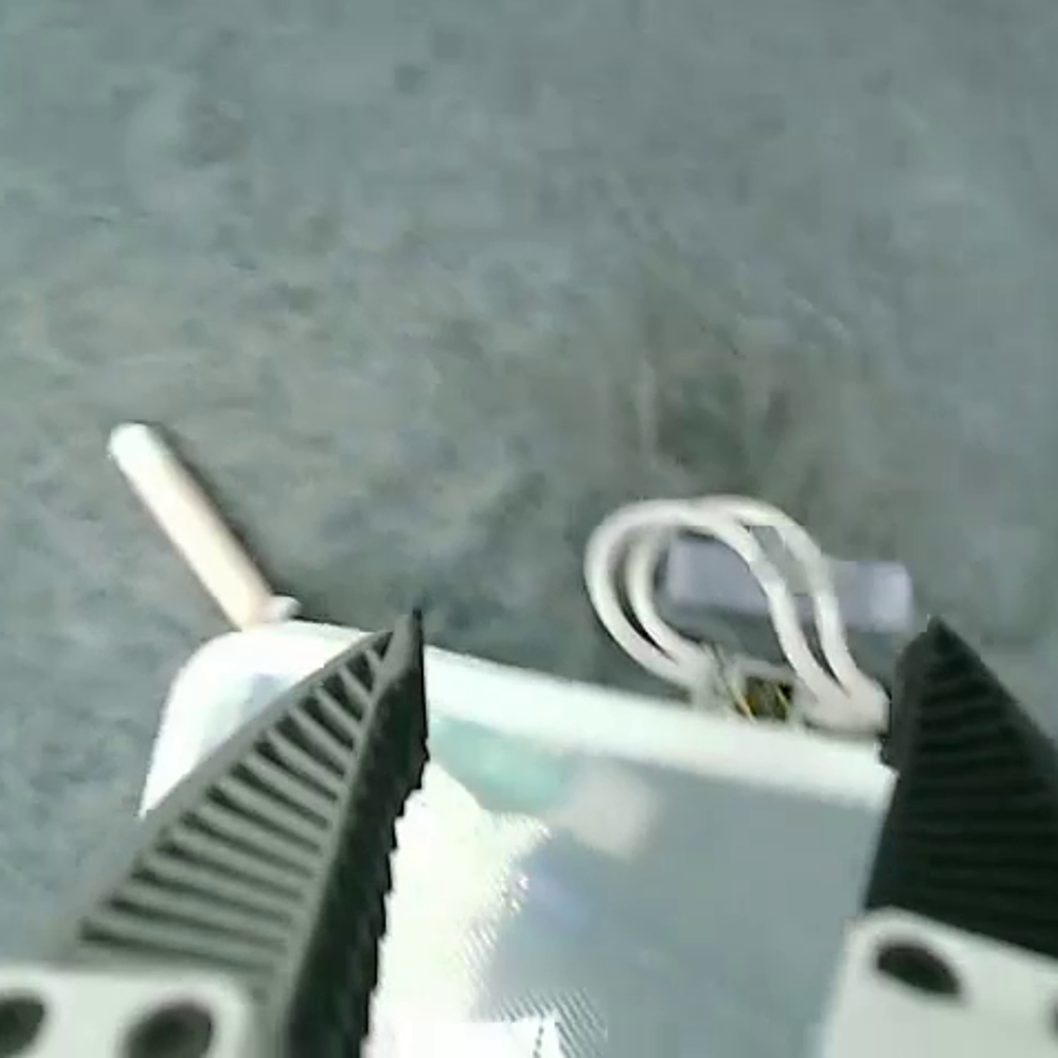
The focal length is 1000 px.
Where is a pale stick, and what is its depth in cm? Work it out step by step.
Location: (194, 526)
Edge pixels: (116, 426), (272, 622)
Span in pixels = sqrt((272 - 116)**2 + (622 - 426)**2) = 251 px
True span ~ 7.0 cm
Distance = focal length * true span / span in pixels = 1000 * 7.0 / 251 = 27.9 cm
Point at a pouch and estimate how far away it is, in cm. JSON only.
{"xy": [668, 881], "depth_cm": 25.2}
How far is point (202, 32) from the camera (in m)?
0.298
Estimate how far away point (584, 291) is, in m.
0.278
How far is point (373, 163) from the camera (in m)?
0.289
